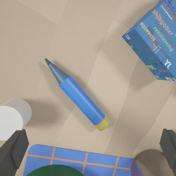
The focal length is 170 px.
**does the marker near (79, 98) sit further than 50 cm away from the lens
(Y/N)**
N.

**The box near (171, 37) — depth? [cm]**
17.2 cm.

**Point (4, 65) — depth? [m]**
0.195 m.

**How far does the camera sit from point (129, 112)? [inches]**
8.7 in.

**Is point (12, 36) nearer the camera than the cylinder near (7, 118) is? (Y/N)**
N.

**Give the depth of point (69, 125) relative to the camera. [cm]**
21.2 cm.

